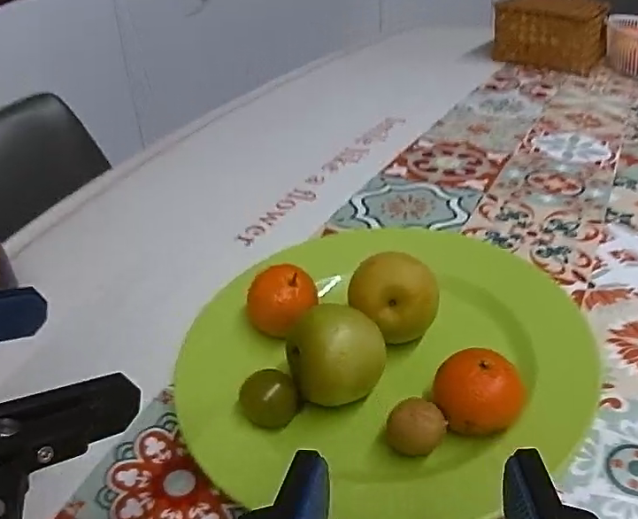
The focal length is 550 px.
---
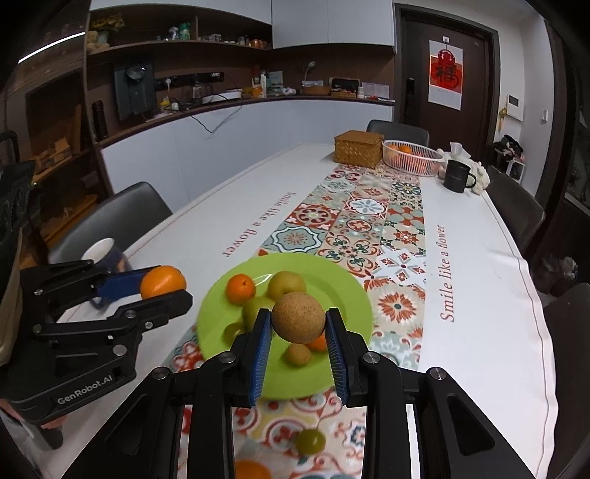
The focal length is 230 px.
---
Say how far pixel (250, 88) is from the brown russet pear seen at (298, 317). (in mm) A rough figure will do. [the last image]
1886

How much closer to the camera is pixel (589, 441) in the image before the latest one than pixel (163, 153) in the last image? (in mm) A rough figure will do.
643

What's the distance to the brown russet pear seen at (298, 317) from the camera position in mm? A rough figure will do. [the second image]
106

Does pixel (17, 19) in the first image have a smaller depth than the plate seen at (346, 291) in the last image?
No.

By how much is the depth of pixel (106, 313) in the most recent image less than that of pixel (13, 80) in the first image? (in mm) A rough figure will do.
609

